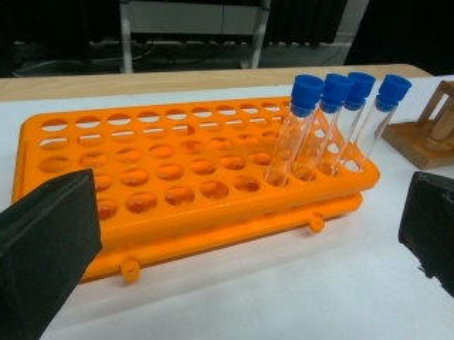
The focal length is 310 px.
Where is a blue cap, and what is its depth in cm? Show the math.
Location: (338, 87)
Endpoints: (331, 112), (341, 75)
Span in the image = sqrt((341 - 331)^2 + (112 - 75)^2) = 38 px
Physical span: about 2.2 cm
Distance = focal length * physical span / span in the image = 310 * 2.2 / 38 = 17.9 cm
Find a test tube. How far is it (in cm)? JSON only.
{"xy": [308, 85], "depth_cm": 16.9}
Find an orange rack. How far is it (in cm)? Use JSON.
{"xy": [176, 156], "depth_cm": 21.3}
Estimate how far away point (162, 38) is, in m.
2.08
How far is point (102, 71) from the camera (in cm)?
174.2
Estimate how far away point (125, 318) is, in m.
0.17
